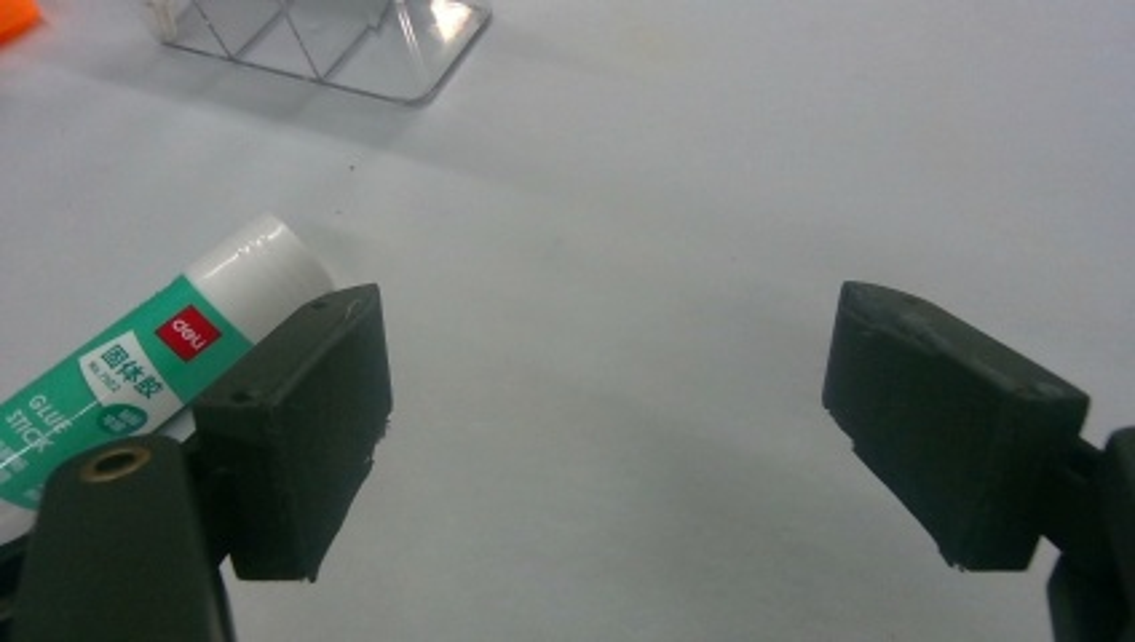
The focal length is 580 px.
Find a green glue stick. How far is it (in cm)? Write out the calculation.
Pixel: (108, 394)
Endpoints: (104, 331), (170, 415)
Span in pixels = √((170 - 104)² + (415 - 331)²) = 107 px
Actual span ≈ 2.4 cm
Distance = focal length × actual span / span in pixels = 580 × 2.4 / 107 = 13.0 cm
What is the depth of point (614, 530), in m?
0.13
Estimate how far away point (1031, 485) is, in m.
0.07
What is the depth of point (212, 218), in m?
0.18
